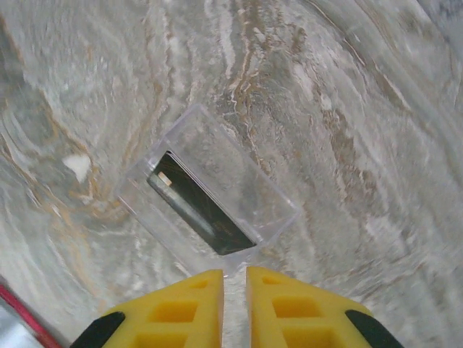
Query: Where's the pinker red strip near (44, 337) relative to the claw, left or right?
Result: Left.
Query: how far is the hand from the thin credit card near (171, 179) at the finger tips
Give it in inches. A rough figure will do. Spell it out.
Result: Five inches.
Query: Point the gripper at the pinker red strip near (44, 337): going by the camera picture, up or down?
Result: Down.
